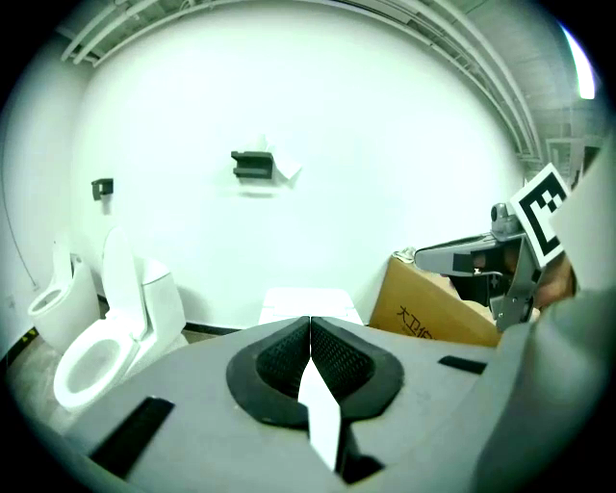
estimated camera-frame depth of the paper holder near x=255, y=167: 58 cm
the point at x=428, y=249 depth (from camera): 14 cm
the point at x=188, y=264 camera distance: 67 cm
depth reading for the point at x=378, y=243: 80 cm
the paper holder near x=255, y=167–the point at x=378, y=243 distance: 76 cm
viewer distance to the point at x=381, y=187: 71 cm
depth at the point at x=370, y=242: 79 cm
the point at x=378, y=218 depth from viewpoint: 75 cm
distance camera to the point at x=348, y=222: 74 cm
